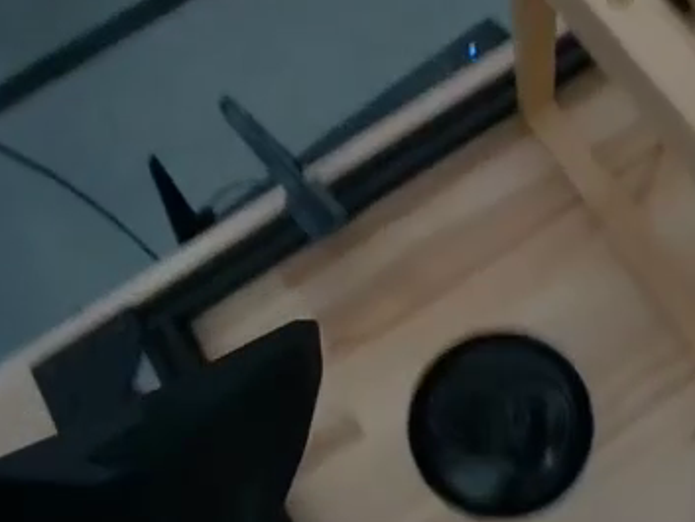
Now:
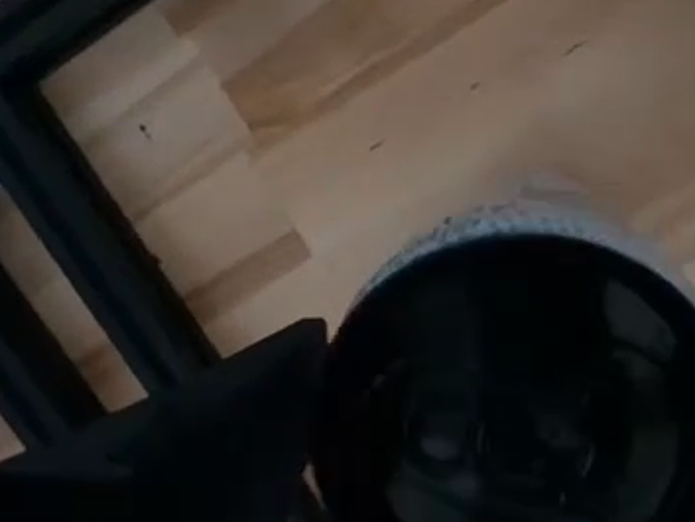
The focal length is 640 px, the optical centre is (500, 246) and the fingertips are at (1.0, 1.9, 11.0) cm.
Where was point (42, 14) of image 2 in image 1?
[209, 278]
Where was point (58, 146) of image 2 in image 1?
[201, 360]
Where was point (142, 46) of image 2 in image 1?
[265, 296]
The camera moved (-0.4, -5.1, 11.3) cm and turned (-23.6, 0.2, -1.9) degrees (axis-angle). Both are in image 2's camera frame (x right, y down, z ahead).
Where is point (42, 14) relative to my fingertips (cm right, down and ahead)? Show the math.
Same point in image 1: (209, 278)
Lens distortion: small
With the camera's turn undone = (209, 278) rotated by (23.6, -0.2, 1.9) degrees = (189, -7)
Parallax in x = 189 - 42 = 147 px
Pixels from centre = 189 - 500 = -311 px
Depth = (focal length · move right - pixels from centre · move ahead) / parallax = (640 · (-0.4) - (-311) · 11.3) / 147 = (-256 - (-3514.3)) / 147 = 3258.3 / 147 = 22.2 cm
Right of the camera ≈ -16.2 cm
Down from the camera ≈ -8.1 cm
Offset = (right, down, depth) - fingertips = (-16.2, -8.1, 22.2) - (1.0, 1.9, 11.0) = (-17.2, -10.0, 11.2) cm
Would the fingertips close on that exact spot? no
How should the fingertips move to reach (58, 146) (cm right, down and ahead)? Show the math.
Same point in image 1: (201, 360)
Lens distortion: small
With the camera's turn undone = (201, 360) rotated by (23.6, -0.2, 1.9) degrees = (194, 82)
Parallax in x = 194 - 58 = 136 px
Pixels from centre = 194 - 500 = -306 px
Depth = (focal length · move right - pixels from centre · move ahead) / parallax = (640 · (-0.4) - (-306) · 11.3) / 136 = (-256 - (-3457.8)) / 136 = 3201.8 / 136 = 23.5 cm
Right of the camera ≈ -16.5 cm
Down from the camera ≈ -3.7 cm
Offset = (right, down, depth) - fingertips = (-16.5, -3.7, 23.5) - (1.0, 1.9, 11.0) = (-17.5, -5.6, 12.5) cm
Would the fingertips close on that exact spot? no
